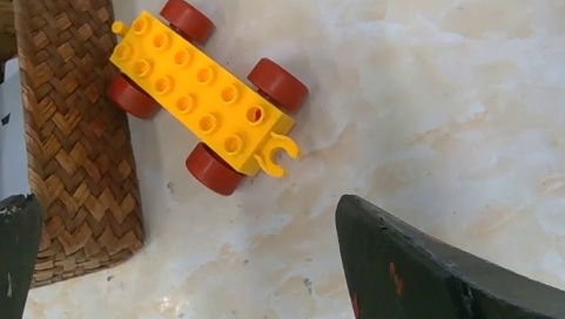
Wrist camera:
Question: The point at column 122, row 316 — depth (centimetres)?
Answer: 25.9cm

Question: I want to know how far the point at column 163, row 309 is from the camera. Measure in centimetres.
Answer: 25.2cm

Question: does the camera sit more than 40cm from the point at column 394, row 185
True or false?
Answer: false

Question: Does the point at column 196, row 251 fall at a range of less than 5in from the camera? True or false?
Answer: false

